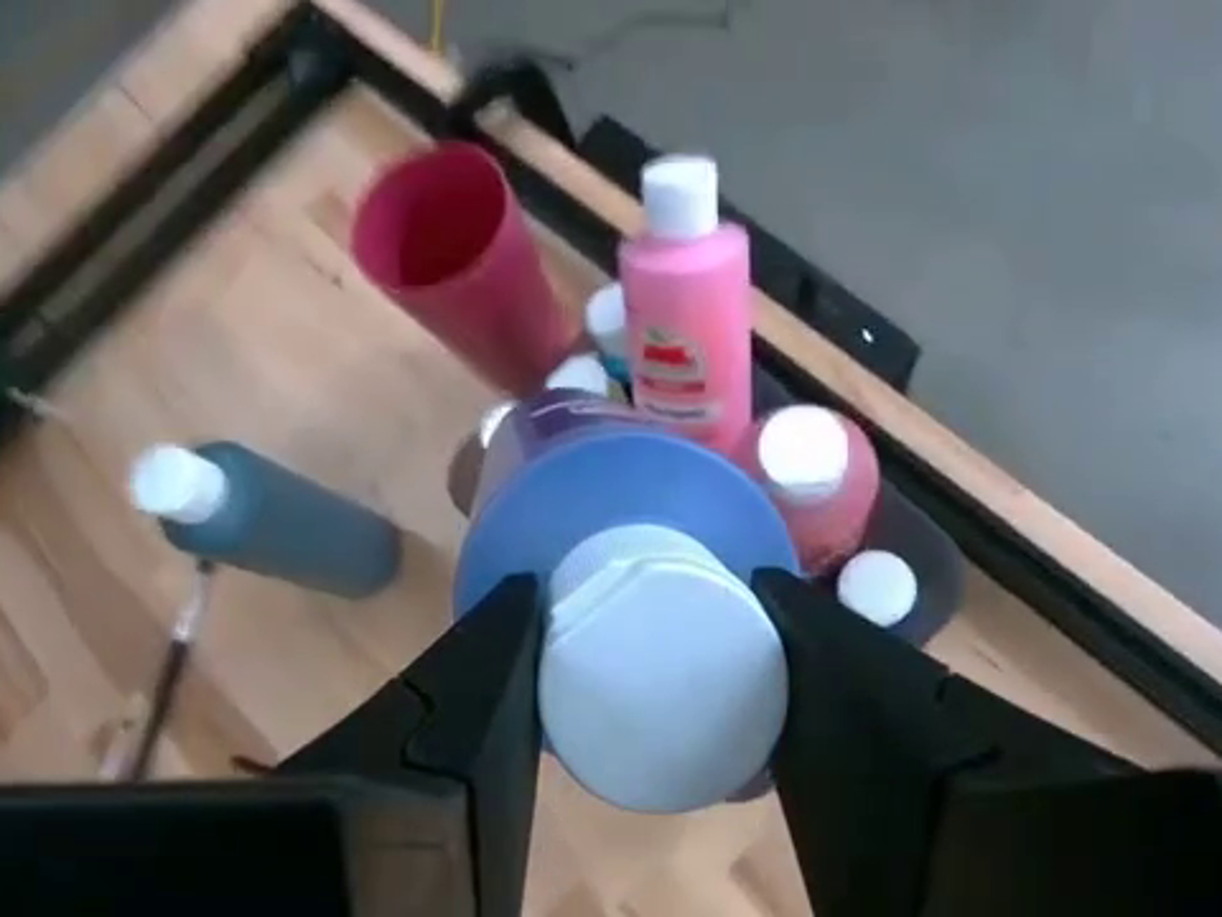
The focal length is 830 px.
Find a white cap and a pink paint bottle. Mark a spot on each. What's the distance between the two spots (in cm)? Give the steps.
White cap: pixel (660, 658), depth ≈ 8.6 cm
Pink paint bottle: pixel (683, 266), depth ≈ 30.2 cm
Gap in the image plane ≈ 9.6 cm
Depth gap = 30.2 - 8.6 = 21.6 cm
Total distance = √(gap in the image plane² + depth gap²) = √(9.6² + 21.6²) = 23.6 cm
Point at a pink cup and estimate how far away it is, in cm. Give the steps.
Position in the image: (446, 253)
Opposite edges: (406, 307), (534, 244)
Span in the image = √((534 - 406)² + (307 - 244)²) = 143 px
True span ≈ 6.7 cm
Depth = focal length × true span / span in the image = 830 × 6.7 / 143 = 38.9 cm
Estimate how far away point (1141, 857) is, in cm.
4.1
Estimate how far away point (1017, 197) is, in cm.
130.7
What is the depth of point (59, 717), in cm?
48.4
